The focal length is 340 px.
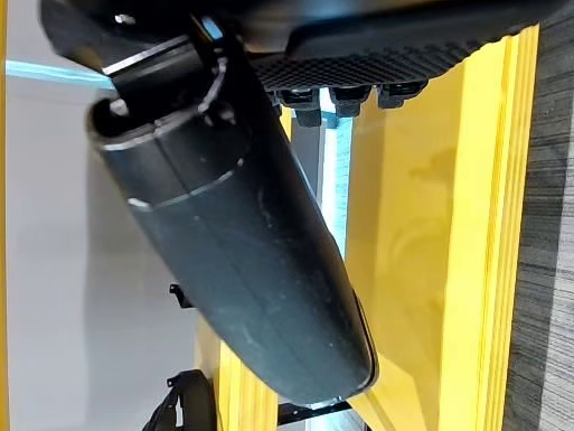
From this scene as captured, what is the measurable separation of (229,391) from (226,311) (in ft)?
1.08

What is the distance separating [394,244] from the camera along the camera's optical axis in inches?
25.80

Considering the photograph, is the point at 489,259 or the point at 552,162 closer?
the point at 489,259

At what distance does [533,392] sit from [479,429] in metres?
0.22

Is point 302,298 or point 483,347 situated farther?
point 483,347

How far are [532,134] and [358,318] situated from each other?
26.68 inches

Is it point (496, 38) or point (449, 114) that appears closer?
point (496, 38)

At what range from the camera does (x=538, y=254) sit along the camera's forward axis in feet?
1.83

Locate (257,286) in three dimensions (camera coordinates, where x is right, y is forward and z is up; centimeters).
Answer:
(-0.6, 6.7, -1.4)

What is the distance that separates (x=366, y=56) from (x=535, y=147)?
2.211ft

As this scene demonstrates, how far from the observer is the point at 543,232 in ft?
1.81

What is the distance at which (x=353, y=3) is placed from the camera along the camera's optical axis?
50 millimetres

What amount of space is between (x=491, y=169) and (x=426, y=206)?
136 millimetres

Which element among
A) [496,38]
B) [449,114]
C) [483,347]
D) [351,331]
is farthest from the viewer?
[449,114]

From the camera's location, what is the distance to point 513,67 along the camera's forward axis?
17.69 inches

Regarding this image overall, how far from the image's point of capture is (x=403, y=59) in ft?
0.21

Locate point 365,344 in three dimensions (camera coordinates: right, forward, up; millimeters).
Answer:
(21, 89, -34)

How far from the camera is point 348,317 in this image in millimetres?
80

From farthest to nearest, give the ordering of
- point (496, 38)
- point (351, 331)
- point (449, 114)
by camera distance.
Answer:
point (449, 114)
point (351, 331)
point (496, 38)

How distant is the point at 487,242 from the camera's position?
0.45m

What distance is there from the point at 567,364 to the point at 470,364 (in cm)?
20.1

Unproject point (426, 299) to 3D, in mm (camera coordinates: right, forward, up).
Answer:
(236, 555, -141)

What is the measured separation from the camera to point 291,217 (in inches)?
2.50
